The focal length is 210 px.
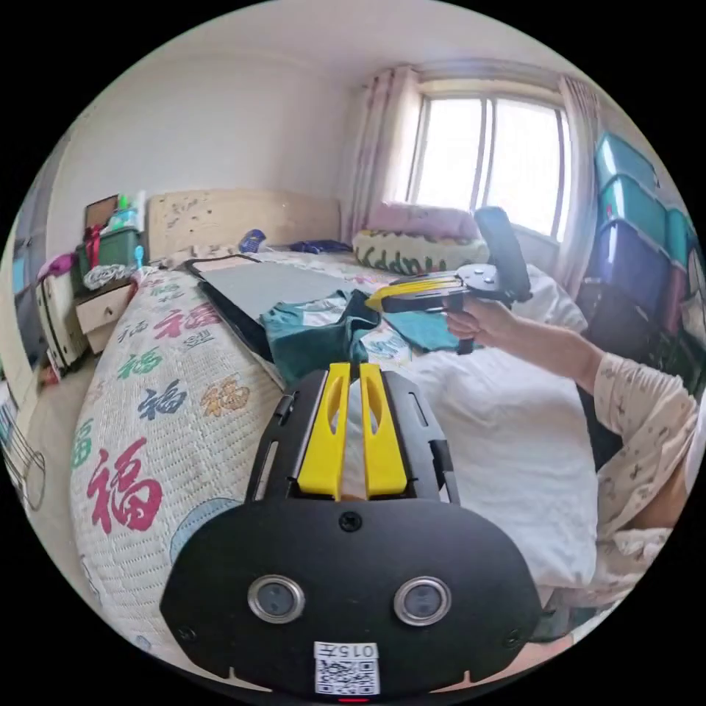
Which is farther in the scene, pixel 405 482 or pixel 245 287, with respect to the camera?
pixel 245 287

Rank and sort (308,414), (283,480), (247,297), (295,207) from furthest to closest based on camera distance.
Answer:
(295,207)
(247,297)
(308,414)
(283,480)

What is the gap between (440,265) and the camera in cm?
119.0

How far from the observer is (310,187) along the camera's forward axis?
2.057m

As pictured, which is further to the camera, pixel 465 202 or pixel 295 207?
pixel 295 207

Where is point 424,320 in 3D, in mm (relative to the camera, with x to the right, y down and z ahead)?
(199, -118, 573)

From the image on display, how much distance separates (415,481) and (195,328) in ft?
1.995

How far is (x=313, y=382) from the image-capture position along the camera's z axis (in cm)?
10.5

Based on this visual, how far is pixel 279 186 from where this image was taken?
1802mm

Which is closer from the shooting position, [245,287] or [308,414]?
[308,414]

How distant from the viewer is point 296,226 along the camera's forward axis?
2.185 meters

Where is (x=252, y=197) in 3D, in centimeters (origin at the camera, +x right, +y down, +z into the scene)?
(-112.7, -178.4, 166.2)

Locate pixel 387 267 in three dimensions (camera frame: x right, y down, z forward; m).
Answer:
(0.246, -0.720, 1.483)

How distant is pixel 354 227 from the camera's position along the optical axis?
2279 mm

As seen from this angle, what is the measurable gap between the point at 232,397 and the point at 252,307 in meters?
0.357

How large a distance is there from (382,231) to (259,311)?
4.922 ft

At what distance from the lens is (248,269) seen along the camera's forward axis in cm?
105.7

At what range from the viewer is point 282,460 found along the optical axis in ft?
0.221

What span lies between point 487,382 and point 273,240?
2.534m

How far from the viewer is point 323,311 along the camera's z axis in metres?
0.562

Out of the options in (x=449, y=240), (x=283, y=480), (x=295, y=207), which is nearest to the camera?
(x=283, y=480)

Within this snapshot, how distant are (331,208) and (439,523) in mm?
3207

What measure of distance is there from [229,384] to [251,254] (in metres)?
1.855
